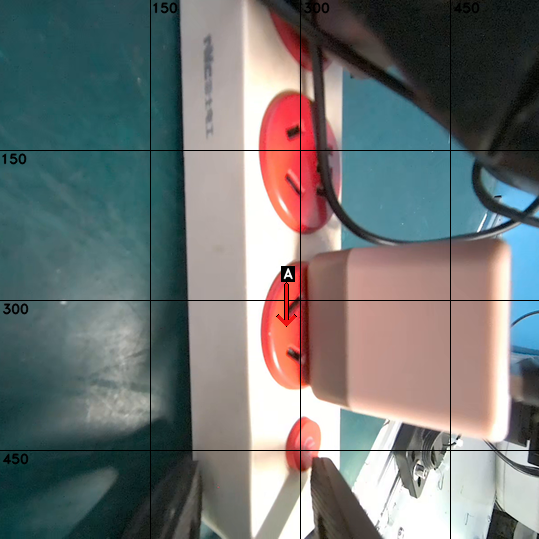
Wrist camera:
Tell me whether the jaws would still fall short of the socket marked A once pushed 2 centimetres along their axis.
No.

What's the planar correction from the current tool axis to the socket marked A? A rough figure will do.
Translate 1 centimetre right and 4 centimetres up.

